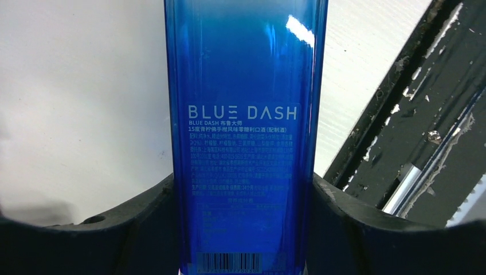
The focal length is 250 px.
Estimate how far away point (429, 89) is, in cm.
21.4
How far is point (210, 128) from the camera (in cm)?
10.6
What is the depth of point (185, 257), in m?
0.12
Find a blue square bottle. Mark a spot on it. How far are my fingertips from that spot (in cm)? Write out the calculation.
Where the fingertips would meet: at (244, 169), depth ≈ 14.9 cm
Blue square bottle: at (245, 44), depth ≈ 10.0 cm
Ahead = object depth − fingertip depth = 10.0 − 14.9 = -4.9 cm
Right of the fingertips ≈ 0.1 cm
Down from the fingertips ≈ -5.6 cm
Total distance = √(ahead² + right² + down²) = √((-4.9)² + 0.1² + (-5.6)²) = 7.4 cm
